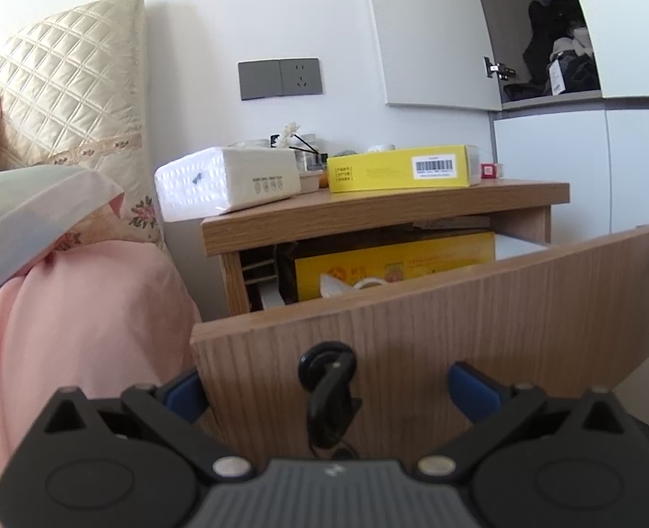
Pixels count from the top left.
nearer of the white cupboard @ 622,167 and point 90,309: point 90,309
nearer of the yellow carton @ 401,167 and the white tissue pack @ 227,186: white tissue pack
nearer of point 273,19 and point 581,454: point 581,454
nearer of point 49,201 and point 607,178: point 49,201
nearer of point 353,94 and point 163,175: point 163,175
